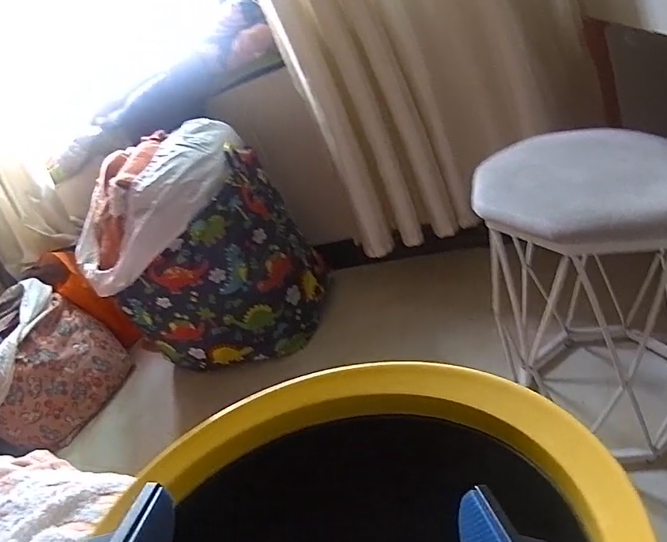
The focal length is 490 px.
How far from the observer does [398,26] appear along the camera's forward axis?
0.97 metres

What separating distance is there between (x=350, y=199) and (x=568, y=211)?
2.383 ft

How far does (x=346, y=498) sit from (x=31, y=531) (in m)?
0.22

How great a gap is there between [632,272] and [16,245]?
196.4 centimetres

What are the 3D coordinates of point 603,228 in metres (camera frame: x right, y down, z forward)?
(0.286, -0.058, 0.462)

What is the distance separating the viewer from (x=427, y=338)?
109.5 cm

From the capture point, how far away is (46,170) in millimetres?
1535

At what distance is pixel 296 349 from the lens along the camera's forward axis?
1230mm

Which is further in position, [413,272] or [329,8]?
[413,272]

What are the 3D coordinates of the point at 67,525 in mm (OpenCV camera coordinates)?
(-182, 164, 258)

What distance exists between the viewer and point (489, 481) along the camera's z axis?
21.2 cm

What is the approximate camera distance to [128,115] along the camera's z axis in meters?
1.34

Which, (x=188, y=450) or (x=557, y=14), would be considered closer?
(x=188, y=450)

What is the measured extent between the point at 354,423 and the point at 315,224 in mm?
1177

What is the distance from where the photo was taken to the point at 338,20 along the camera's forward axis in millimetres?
976

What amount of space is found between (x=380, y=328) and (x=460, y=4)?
80.1 centimetres

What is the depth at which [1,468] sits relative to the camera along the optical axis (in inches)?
13.65

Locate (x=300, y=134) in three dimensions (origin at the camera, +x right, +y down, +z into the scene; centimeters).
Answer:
(-8.4, -36.8, 126.5)

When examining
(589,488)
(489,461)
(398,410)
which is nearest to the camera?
(589,488)

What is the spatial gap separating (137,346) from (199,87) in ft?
2.96

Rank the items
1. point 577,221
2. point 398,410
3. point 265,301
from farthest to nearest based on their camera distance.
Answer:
point 265,301, point 577,221, point 398,410

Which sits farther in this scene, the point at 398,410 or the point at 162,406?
the point at 162,406

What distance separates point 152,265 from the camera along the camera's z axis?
1053 mm
